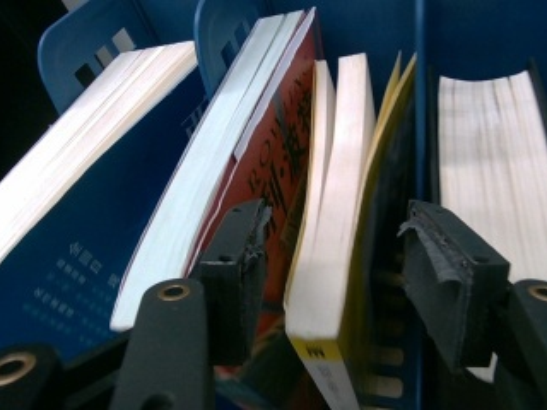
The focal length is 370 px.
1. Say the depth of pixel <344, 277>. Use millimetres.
105 millimeters
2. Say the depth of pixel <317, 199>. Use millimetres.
126 millimeters
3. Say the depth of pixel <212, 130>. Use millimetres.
136 millimeters
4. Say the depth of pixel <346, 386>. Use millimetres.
127 millimeters
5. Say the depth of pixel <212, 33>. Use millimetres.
153 millimeters
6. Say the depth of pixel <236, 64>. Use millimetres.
164 millimeters
